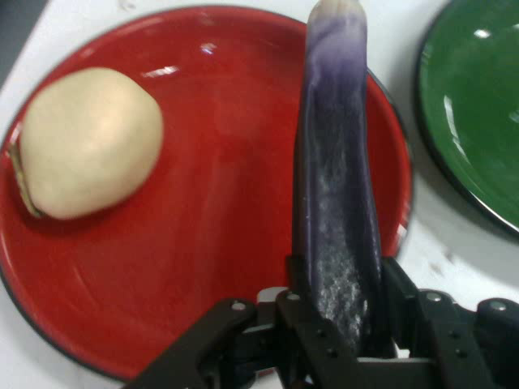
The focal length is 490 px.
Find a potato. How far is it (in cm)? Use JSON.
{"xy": [87, 152], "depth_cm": 26.0}
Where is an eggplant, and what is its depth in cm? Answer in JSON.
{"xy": [335, 186], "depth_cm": 18.7}
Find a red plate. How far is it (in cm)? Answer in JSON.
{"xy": [203, 243], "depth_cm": 29.9}
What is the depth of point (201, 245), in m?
0.299
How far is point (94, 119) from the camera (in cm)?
26.2
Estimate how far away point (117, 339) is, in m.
0.263
